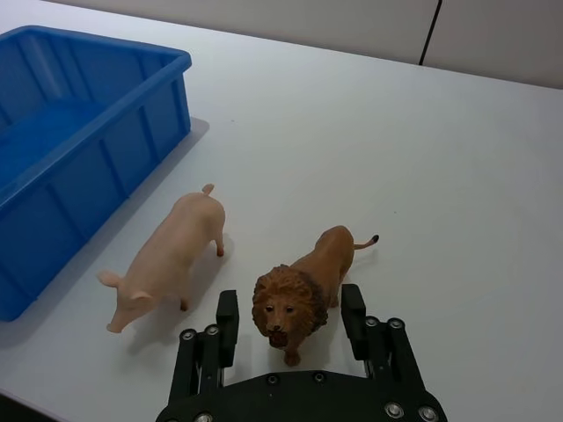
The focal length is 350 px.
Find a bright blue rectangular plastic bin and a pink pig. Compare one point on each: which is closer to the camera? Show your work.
Bright blue rectangular plastic bin: at (94, 105), depth ≈ 35.8 cm
Pink pig: at (159, 270), depth ≈ 17.8 cm
Compare the depths: 17.8 < 35.8
Answer: pink pig
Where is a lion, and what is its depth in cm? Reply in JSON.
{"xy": [294, 296], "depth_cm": 16.4}
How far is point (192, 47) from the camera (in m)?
0.47
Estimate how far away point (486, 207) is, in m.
0.28
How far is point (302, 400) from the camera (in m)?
0.10
